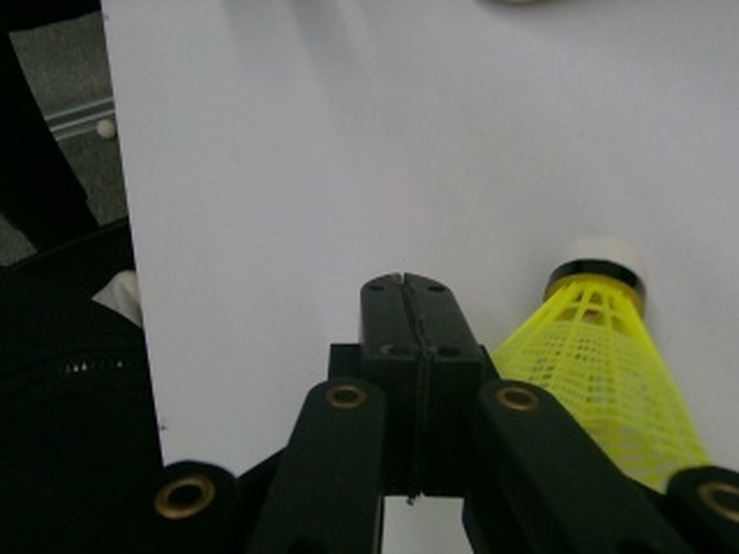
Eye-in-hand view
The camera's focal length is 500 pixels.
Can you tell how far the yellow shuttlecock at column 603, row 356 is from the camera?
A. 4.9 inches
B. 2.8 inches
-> A.
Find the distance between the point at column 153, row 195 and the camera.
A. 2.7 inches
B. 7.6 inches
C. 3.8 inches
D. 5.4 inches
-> B.
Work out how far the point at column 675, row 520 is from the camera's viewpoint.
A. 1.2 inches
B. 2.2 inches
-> B.
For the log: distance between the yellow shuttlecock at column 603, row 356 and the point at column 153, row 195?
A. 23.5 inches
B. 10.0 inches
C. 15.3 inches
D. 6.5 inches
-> D.
